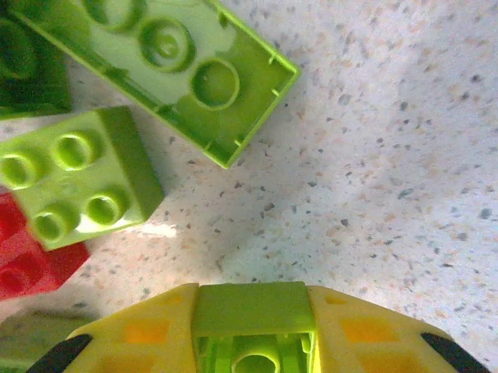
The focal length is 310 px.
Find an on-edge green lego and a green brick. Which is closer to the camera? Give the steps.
On-edge green lego: at (80, 175), depth ≈ 7.8 cm
Green brick: at (28, 336), depth ≈ 10.3 cm
Compare the depths: 7.8 < 10.3
Answer: on-edge green lego
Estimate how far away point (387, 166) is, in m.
0.096
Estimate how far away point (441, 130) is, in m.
0.092
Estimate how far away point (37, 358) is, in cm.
9.7
